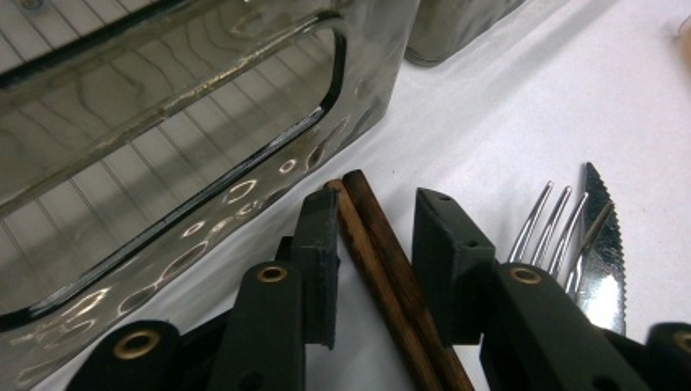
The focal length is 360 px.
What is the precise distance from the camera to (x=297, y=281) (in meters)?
0.064

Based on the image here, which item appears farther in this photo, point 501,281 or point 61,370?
point 61,370

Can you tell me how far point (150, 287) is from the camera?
3.76 inches

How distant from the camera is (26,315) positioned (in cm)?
6.7

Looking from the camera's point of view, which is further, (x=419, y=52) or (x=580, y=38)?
(x=580, y=38)

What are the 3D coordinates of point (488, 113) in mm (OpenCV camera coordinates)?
(56, -33, 140)

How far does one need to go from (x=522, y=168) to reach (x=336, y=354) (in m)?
0.093

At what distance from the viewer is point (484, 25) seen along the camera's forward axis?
15.0 centimetres

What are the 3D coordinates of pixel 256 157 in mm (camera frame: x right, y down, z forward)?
(-22, -10, 88)

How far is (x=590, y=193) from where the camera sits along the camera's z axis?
0.127 meters

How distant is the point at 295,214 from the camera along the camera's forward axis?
4.61 inches

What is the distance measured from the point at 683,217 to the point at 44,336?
0.647ft

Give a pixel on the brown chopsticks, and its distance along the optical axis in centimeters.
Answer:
(383, 245), 9.7 centimeters

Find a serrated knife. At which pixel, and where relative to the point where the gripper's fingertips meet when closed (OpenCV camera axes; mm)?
[608, 245], offset (80, 9, 5)

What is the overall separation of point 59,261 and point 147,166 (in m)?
0.037

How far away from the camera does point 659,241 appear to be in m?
0.124

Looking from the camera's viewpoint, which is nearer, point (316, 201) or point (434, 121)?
point (316, 201)

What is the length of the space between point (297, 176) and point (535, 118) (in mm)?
98

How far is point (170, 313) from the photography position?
101 millimetres

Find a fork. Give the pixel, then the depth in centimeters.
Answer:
(548, 232), 12.1 centimeters
